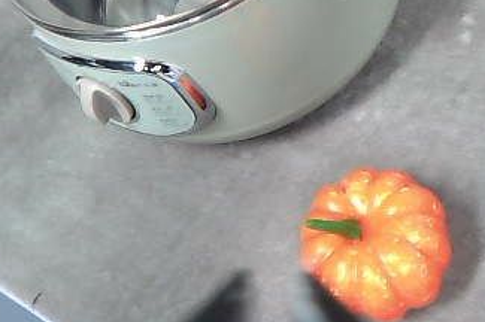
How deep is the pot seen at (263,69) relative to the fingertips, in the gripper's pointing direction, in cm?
26

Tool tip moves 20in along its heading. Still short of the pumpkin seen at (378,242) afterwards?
No.

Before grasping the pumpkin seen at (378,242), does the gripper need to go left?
No.

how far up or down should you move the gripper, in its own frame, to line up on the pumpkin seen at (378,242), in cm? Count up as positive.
-9

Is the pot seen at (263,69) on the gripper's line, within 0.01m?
No.

